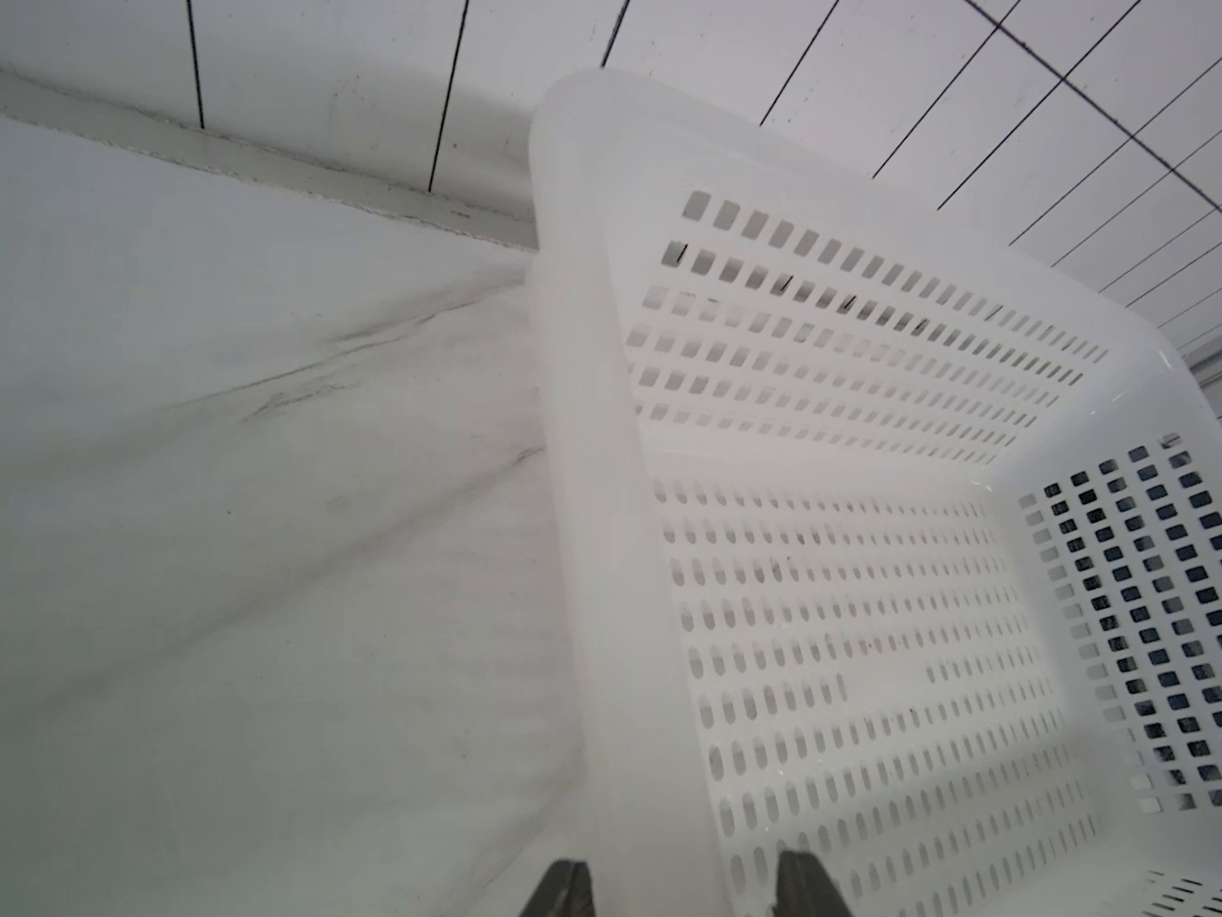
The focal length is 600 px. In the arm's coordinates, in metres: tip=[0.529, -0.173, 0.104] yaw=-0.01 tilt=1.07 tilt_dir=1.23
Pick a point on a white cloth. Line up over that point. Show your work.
White cloth: pixel (152, 557)
Going straight down, the gripper lands at: (648, 872)
Offset right in the picture ≈ -0.094 m
Offset up in the picture ≈ 0.067 m
Picture right, in the arm's axes = (cos(yaw), sin(yaw)) = (cos(-0.01), sin(-0.01)) = (1.000, -0.010)
Picture up, in the arm's axes = (-sin(yaw), cos(yaw)) = (0.010, 1.000)
Move = offset right × picture right + offset up × picture up = -0.094 × (1.000, -0.010) + 0.067 × (0.010, 1.000) = (-0.093, 0.068) m
Goal = tip + move = (0.529, -0.173) + (-0.093, 0.068) = (0.436, -0.105) m
Length of the move = √((-0.093)² + 0.068²) = 0.115 m
Lined up to begin with (within 0.02 m)? 0.115 ≥ 0.02, so no
